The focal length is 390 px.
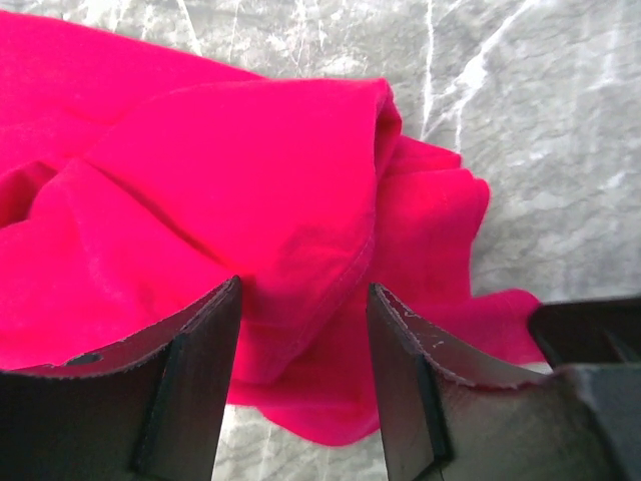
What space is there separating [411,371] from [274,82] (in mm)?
133

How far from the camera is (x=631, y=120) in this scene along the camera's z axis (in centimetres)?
22.7

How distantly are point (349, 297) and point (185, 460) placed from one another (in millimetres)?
86

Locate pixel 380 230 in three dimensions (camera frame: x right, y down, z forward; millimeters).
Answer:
(26, -5, 169)

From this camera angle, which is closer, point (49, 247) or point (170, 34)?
point (49, 247)

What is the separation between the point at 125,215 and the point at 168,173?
0.026 m

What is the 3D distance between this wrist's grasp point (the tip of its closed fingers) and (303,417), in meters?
0.061

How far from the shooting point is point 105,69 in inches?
7.93

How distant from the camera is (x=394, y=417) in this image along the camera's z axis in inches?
3.84

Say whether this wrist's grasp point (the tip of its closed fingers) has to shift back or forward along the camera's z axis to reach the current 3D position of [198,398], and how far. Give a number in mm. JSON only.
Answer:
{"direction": "back", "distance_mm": 50}

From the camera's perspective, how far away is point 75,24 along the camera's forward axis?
20.9 centimetres

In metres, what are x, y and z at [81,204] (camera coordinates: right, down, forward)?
(-0.093, -0.015, 0.152)

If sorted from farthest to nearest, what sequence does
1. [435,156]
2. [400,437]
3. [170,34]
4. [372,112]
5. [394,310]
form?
[170,34]
[435,156]
[372,112]
[394,310]
[400,437]

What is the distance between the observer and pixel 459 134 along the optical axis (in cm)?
22.5

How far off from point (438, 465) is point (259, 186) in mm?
108

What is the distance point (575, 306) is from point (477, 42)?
163 mm

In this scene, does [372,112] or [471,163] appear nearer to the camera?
[372,112]

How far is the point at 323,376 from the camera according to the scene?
162 millimetres

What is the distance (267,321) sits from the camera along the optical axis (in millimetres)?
145

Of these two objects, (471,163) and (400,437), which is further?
(471,163)

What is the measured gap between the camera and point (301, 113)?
15.2 centimetres

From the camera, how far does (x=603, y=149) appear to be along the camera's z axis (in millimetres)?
226

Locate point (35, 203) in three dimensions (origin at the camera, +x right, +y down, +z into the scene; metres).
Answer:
(-0.120, -0.017, 0.163)

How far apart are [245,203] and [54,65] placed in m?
0.144

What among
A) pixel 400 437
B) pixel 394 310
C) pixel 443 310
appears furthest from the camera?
pixel 443 310

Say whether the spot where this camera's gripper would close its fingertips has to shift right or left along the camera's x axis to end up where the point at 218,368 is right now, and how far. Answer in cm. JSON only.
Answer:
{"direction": "left", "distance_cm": 2.4}

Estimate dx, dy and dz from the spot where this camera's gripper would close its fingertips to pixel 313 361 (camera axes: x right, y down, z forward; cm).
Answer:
(0.4, 3.1, 1.3)
